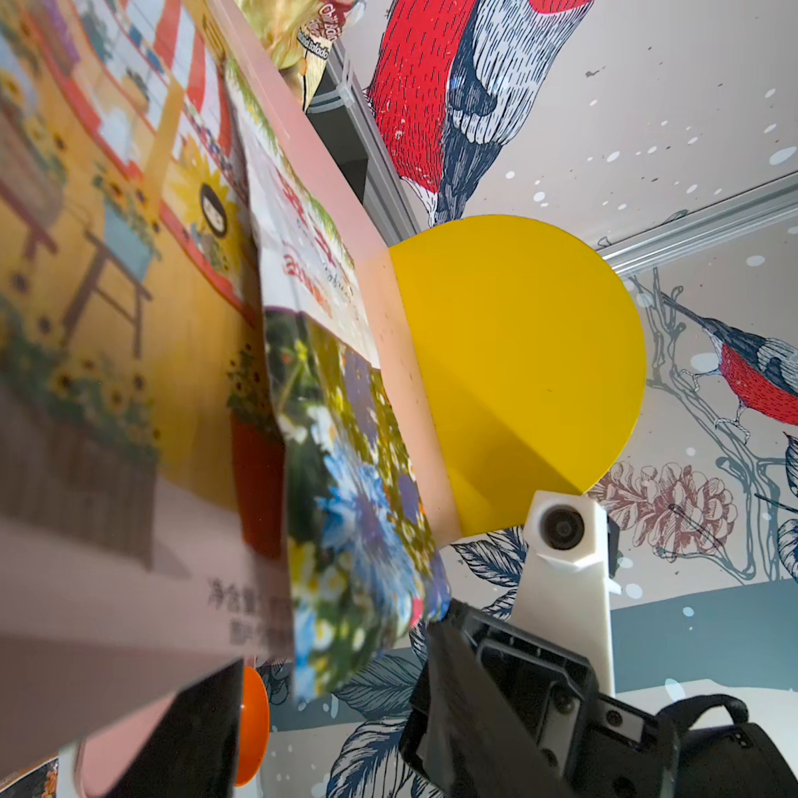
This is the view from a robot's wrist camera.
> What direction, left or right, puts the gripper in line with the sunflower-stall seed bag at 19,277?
Pretty sure it's left.
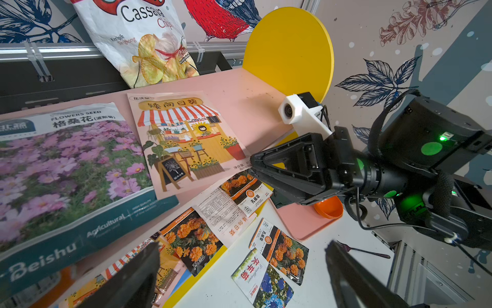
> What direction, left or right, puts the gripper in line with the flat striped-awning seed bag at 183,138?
Pretty sure it's left.
